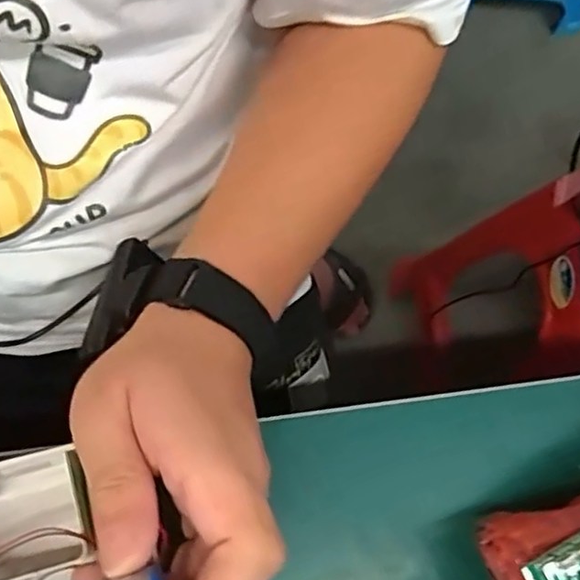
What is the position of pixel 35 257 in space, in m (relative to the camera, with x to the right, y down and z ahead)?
(-0.148, -0.019, 0.361)

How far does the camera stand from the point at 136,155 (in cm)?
35.7

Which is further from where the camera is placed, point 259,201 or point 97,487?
point 259,201

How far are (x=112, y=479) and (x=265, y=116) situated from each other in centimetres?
21.9

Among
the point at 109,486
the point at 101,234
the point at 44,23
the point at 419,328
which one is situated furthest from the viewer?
the point at 419,328

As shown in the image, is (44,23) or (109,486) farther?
(44,23)

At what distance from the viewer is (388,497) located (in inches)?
12.84

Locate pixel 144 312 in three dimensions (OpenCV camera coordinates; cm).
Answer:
(-6.8, 1.1, 29.2)

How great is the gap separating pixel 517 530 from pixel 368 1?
0.266 metres

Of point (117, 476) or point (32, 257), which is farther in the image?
point (32, 257)

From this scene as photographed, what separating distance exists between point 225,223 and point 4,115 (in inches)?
4.96

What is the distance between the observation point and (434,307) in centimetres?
100.4

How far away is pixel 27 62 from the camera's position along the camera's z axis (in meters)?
0.319

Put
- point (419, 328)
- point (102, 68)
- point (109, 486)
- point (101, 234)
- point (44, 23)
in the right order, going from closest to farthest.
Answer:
1. point (109, 486)
2. point (44, 23)
3. point (102, 68)
4. point (101, 234)
5. point (419, 328)

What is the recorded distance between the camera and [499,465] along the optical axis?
0.340 metres

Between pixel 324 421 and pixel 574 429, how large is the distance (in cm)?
13.4

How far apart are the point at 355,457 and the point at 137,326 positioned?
13.7 cm

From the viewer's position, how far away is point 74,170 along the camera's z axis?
344 mm

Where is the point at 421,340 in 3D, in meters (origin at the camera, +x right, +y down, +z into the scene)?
(0.212, 0.083, 1.037)

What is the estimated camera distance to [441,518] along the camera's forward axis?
32.1cm

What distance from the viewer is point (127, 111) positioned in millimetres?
343

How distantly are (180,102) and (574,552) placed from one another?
0.945ft

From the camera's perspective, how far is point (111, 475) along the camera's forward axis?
214 mm
